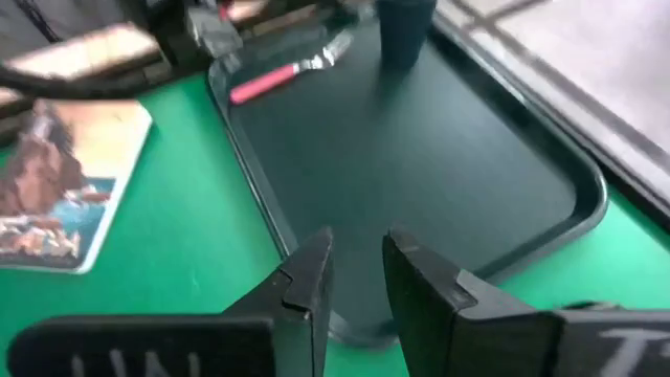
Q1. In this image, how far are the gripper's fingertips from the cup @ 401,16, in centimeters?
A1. Approx. 39.6 centimetres.

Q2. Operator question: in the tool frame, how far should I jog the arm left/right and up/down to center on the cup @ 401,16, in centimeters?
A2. Right 7.5 centimetres / up 10.8 centimetres.

